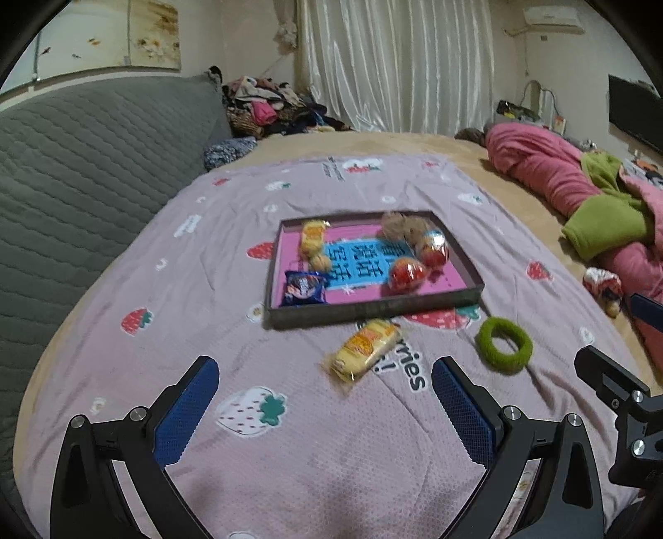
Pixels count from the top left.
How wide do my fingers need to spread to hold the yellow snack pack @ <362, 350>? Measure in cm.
3.9

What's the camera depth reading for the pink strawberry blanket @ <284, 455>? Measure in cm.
19.8

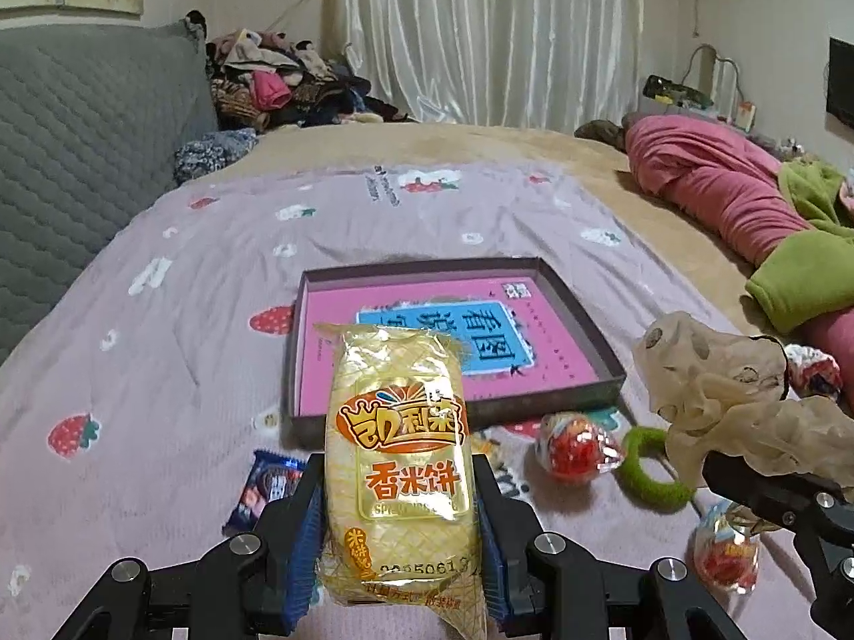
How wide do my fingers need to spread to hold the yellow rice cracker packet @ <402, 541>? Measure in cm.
3.8

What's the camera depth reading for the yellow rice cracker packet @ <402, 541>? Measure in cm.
9.1

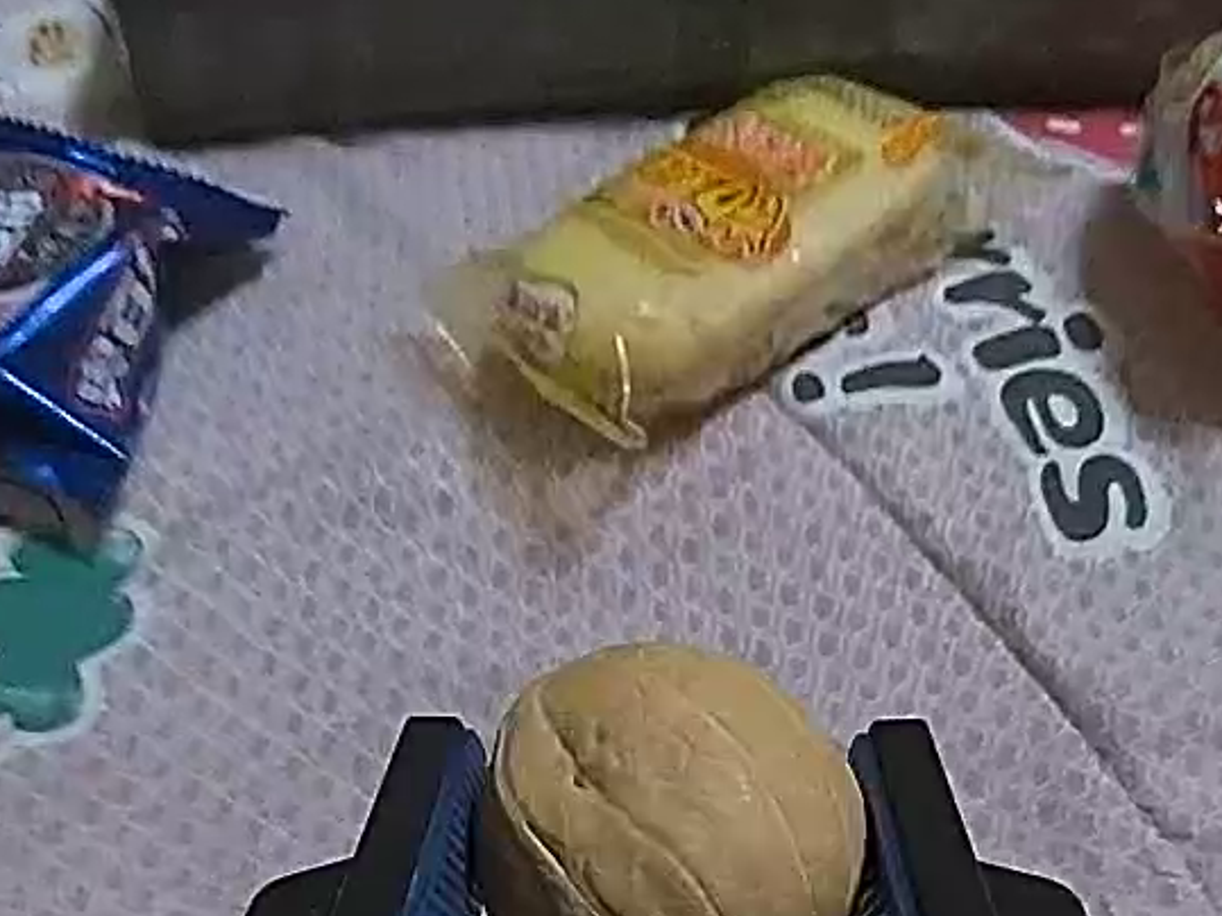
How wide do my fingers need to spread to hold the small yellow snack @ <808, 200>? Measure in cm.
3.9

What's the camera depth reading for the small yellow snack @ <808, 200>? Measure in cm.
21.7

